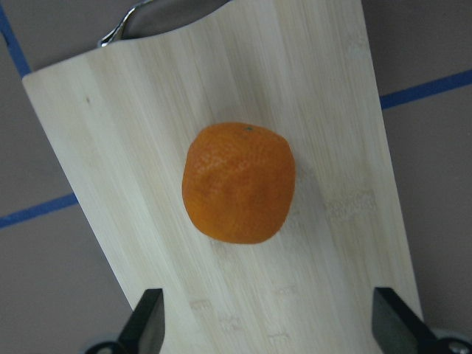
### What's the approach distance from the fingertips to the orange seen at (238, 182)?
3.2 cm

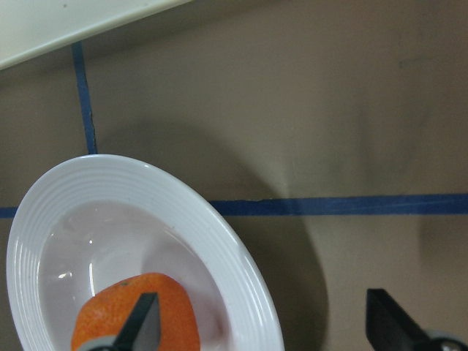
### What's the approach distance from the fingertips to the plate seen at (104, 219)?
7.1 cm

